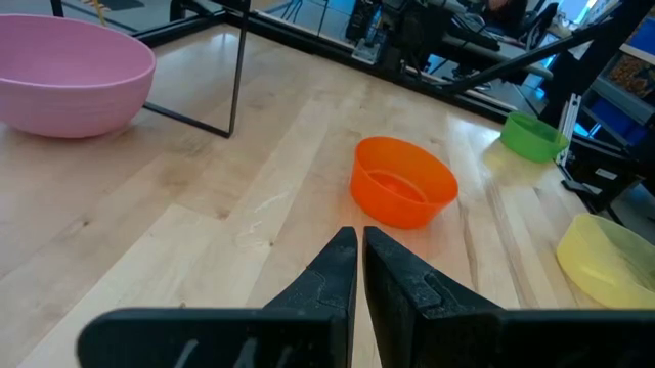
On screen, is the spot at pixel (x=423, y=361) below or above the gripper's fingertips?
Below.
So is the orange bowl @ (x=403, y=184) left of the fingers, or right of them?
Right.
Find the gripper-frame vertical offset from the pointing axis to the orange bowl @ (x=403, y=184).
77 millimeters down.
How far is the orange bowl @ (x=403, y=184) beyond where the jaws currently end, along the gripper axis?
279 millimeters.
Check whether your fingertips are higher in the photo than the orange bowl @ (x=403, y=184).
No.
